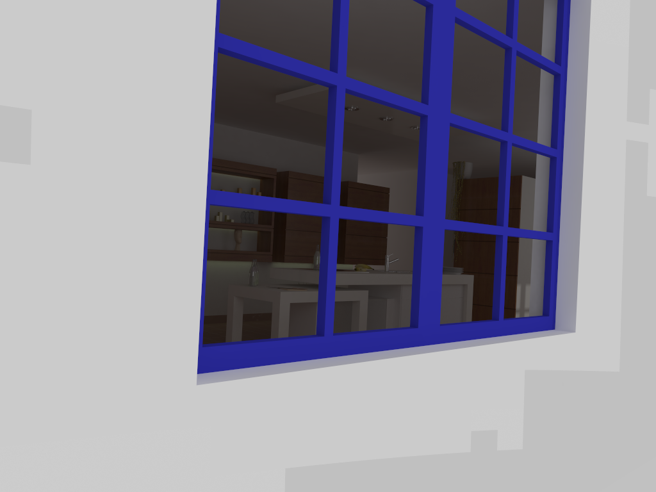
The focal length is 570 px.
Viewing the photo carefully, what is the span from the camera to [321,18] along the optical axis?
12.2 feet

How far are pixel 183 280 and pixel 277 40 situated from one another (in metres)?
3.43

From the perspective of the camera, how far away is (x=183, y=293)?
42.8 inches

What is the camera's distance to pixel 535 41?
3.92 metres

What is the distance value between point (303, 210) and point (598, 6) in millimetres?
1737

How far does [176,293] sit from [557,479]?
1.82 meters

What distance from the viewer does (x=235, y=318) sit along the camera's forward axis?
16.2ft

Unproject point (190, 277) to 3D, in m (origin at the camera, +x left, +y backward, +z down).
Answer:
(0.27, -1.10, 0.06)

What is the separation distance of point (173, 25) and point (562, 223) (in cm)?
181

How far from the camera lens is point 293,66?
4.45 feet

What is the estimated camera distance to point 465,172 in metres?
7.33

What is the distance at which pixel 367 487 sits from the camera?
1.46 m

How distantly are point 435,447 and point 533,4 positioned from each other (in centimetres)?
278

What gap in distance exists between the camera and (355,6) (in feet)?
11.5

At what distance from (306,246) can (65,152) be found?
6725 millimetres

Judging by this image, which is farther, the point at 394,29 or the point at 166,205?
the point at 394,29

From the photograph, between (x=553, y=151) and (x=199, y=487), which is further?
(x=553, y=151)

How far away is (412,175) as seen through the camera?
10187 millimetres

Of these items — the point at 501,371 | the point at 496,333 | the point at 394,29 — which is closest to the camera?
the point at 501,371

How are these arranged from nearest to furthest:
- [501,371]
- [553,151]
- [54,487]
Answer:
[54,487] → [501,371] → [553,151]

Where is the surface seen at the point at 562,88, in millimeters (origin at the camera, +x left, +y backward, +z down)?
(-956, -2314, -640)

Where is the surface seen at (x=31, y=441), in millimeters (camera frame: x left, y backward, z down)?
(475, -912, 314)

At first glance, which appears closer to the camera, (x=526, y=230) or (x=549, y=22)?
(x=526, y=230)
